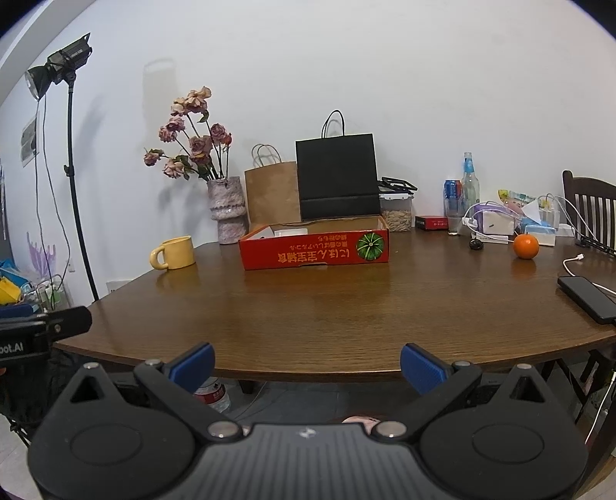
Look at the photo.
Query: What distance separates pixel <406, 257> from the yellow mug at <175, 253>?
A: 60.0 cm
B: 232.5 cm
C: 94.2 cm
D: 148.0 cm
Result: A: 60.0 cm
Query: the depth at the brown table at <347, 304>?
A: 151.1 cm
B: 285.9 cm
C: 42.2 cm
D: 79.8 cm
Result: C: 42.2 cm
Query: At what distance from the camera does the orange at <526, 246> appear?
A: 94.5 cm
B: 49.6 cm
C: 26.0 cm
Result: B: 49.6 cm
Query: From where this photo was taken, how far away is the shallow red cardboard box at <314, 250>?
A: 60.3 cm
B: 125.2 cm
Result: A: 60.3 cm
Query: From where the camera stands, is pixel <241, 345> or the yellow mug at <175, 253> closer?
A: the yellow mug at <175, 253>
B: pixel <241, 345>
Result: B: pixel <241, 345>
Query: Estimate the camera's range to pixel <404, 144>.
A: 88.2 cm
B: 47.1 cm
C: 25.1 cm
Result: A: 88.2 cm
